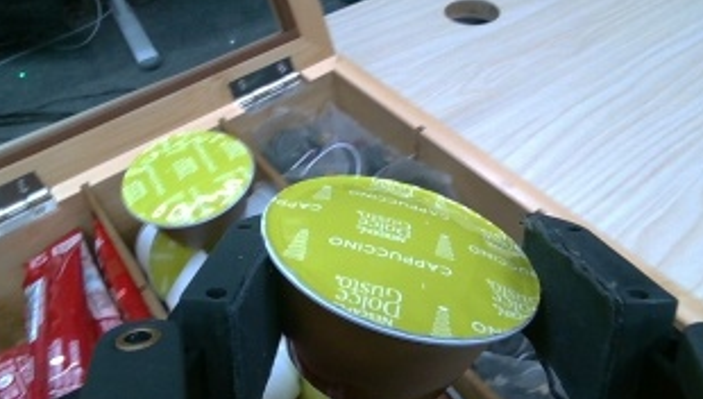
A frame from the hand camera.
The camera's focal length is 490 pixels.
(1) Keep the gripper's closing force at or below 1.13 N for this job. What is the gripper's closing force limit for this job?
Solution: 1.13 N
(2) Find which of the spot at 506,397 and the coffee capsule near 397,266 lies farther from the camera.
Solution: the spot at 506,397
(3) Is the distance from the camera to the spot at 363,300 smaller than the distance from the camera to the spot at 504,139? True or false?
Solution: true
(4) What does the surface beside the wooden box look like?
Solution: It is a pale tabletop with a wood-grain pattern and a round hole in it.
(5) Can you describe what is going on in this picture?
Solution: A dark gripper is holding a coffee capsule with a yellow-green lid above an open wooden box with compartments. The box holds more capsules, some red packets and some items in clear plastic. It sits on a pale wood-grain surface.
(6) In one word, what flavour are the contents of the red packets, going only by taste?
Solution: Unknown
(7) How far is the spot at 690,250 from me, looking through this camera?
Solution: 0.266 m
